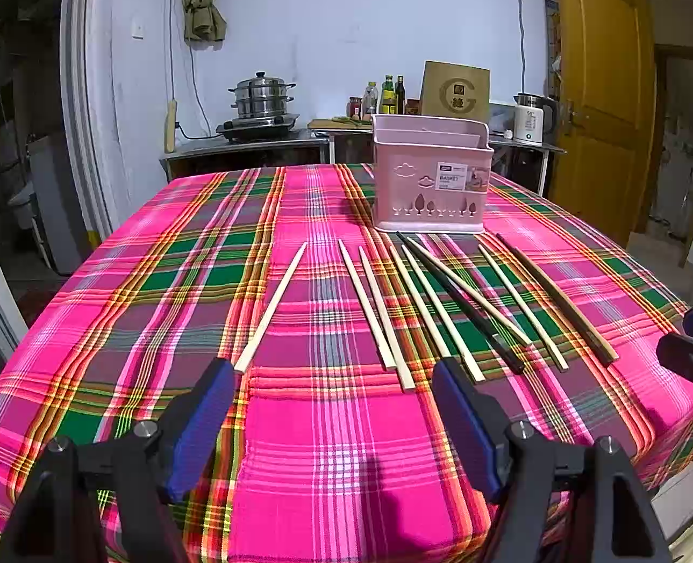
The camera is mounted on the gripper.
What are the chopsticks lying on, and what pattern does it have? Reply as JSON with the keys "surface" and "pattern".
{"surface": "a table covered with a cloth", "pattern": "plaid"}
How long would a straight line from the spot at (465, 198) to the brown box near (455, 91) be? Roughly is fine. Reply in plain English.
About 1052 mm apart.
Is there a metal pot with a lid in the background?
Yes, a shiny metal pot with a lid stands at the back on the left.
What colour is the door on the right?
Yellowish brown
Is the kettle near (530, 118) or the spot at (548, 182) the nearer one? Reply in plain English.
The nearer one is the kettle near (530, 118).
